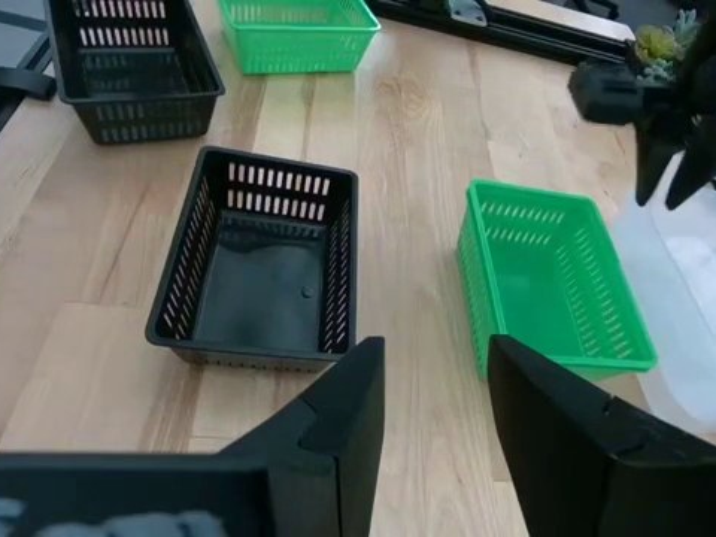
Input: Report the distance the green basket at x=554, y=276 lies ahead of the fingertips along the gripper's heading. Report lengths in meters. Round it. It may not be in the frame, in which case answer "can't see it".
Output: 0.29 m
